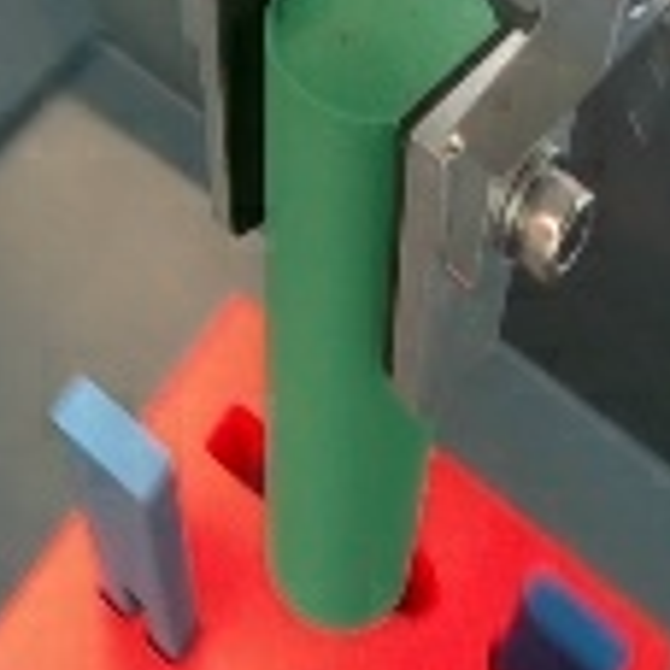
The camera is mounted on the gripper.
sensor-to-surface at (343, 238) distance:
13.9 cm
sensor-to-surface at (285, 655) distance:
36.2 cm
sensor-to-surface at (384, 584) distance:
19.6 cm
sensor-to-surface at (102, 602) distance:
36.8 cm
